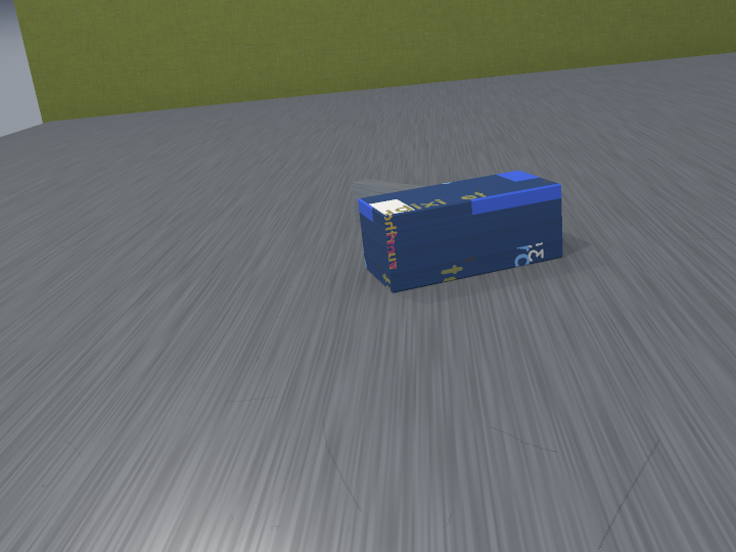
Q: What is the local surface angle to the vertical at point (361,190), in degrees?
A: Approx. 0°
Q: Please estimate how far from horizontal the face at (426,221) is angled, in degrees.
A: Approx. 90°
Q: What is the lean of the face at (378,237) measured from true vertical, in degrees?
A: Approx. 0°
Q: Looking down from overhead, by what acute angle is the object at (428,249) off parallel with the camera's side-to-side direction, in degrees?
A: Approx. 17°
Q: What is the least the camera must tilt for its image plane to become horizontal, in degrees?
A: Approx. 71°
